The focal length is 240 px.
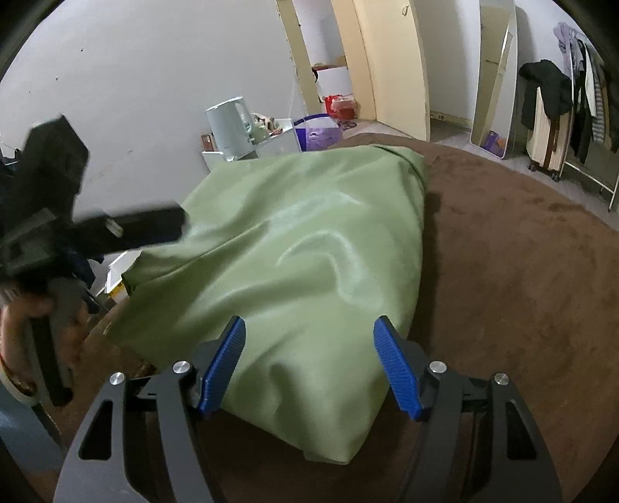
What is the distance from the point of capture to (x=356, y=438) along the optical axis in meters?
0.107

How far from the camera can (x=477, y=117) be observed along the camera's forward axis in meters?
1.190

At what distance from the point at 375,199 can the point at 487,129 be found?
1846mm

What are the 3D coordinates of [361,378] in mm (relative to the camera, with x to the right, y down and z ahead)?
(33, 75, 129)

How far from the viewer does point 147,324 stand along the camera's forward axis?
0.580 ft

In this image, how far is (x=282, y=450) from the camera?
0.490 ft

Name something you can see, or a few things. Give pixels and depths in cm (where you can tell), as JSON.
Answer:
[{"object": "pale kettle", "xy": [232, 132], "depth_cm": 87.0}, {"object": "suitcase", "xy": [548, 136]}]

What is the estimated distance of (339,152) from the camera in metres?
0.287

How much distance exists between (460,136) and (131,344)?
2127 mm

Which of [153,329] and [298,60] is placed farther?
[298,60]

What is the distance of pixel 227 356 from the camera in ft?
0.298

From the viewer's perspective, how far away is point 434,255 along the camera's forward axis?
0.252 metres

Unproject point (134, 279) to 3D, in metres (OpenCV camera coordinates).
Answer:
(-0.168, 0.023, 0.185)

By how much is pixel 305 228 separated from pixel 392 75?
6.049 ft

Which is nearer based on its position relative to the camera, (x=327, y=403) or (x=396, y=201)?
(x=327, y=403)

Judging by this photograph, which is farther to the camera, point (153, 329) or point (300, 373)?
point (153, 329)

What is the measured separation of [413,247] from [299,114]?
145.9 centimetres

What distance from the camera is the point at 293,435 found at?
11.3 cm
